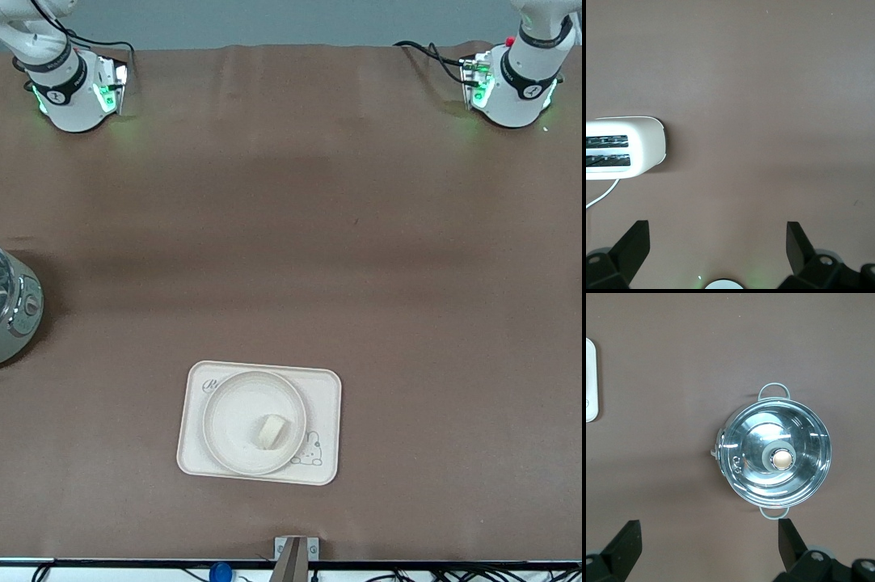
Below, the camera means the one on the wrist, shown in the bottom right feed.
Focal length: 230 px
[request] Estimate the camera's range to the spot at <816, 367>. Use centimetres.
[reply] 62 centimetres.
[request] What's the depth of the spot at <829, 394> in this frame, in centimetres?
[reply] 63 centimetres.
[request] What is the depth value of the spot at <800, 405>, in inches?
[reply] 20 inches.
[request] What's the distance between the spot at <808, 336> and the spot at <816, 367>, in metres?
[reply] 0.09 metres.
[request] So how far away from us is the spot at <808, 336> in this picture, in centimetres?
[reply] 62 centimetres.
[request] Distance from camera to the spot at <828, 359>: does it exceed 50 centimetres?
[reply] Yes.
